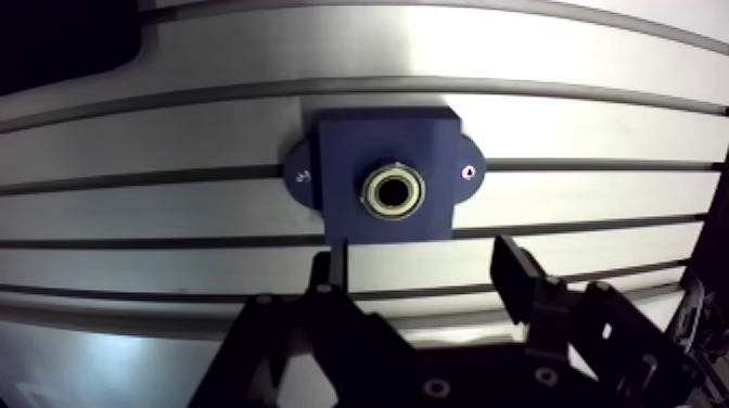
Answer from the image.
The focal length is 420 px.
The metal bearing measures 3.2 centimeters across.
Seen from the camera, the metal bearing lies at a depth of 22.6 centimeters.
